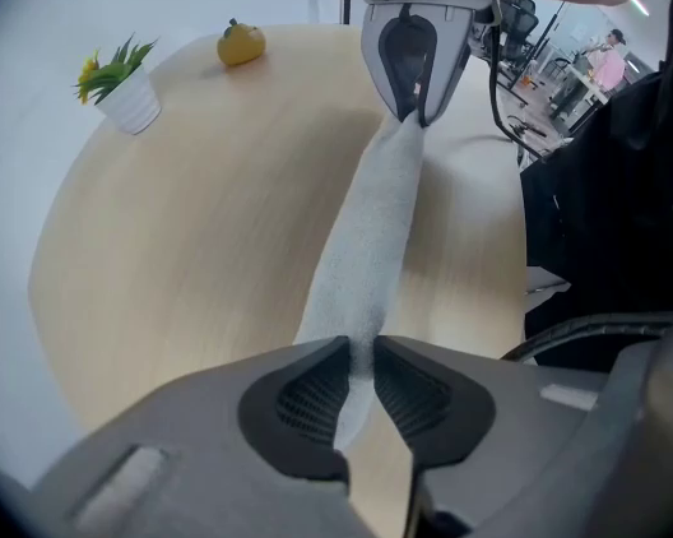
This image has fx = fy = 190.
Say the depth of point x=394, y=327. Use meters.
0.143 m
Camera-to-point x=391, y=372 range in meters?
0.094 m
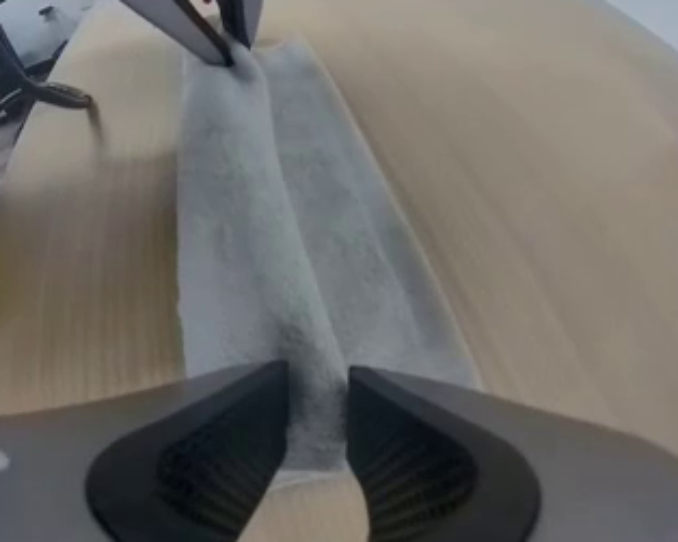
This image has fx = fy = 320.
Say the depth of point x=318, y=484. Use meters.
0.117 m
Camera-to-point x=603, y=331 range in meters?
0.149 m
